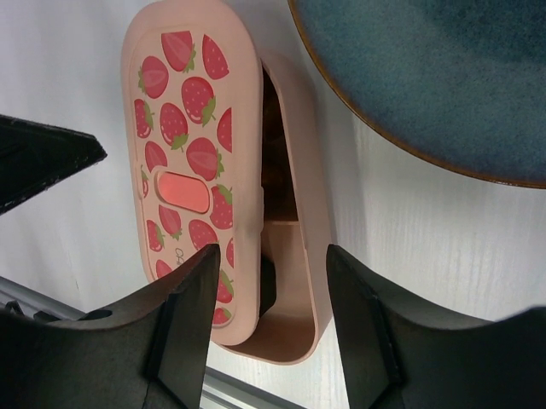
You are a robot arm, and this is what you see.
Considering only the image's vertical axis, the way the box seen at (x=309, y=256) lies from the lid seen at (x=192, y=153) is down.
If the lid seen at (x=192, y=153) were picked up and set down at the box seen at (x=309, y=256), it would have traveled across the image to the right.
